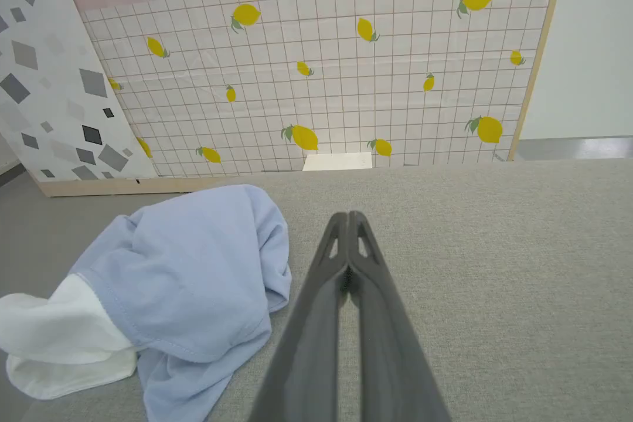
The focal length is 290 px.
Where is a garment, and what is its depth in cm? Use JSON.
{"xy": [191, 275], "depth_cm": 19.9}
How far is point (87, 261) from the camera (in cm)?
25.0
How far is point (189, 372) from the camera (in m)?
0.200
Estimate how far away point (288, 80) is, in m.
0.843
